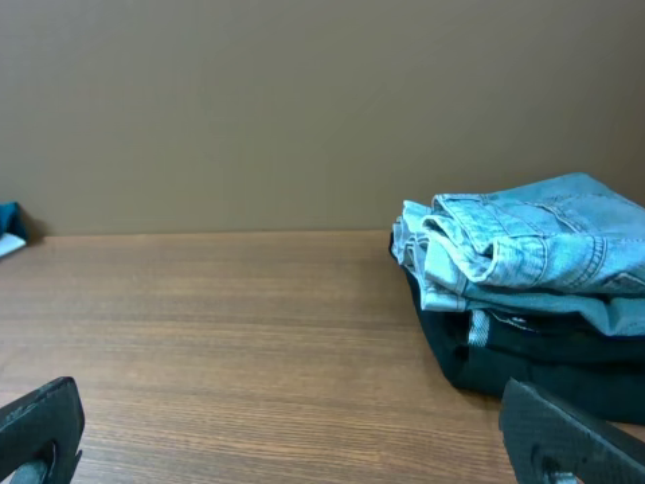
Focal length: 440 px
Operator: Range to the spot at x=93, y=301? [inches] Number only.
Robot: 20.1
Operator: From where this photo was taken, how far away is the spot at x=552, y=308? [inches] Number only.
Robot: 13.6
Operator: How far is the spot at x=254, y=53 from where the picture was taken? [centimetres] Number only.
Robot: 53.5
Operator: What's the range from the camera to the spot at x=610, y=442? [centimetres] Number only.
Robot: 6.8
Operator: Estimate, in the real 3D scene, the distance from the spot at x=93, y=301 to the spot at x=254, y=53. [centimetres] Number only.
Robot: 36.3
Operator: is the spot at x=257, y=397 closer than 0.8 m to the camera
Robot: Yep.
